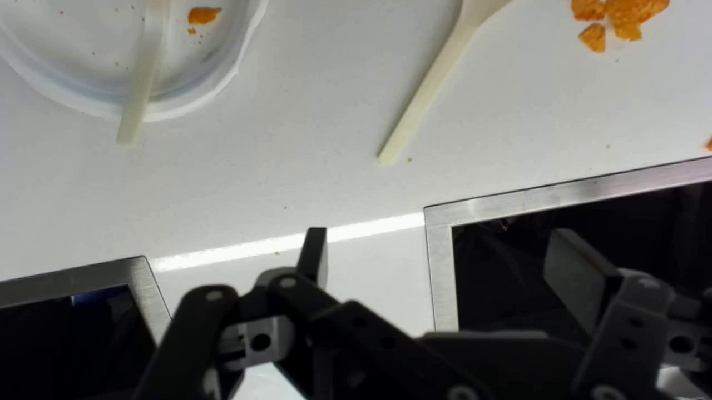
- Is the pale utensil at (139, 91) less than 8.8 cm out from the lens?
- No
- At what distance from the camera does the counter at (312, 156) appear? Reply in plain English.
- It's about 25.4 cm away.
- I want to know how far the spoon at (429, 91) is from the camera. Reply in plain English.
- Its depth is about 24.3 cm.
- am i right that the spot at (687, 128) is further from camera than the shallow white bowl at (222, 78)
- Yes
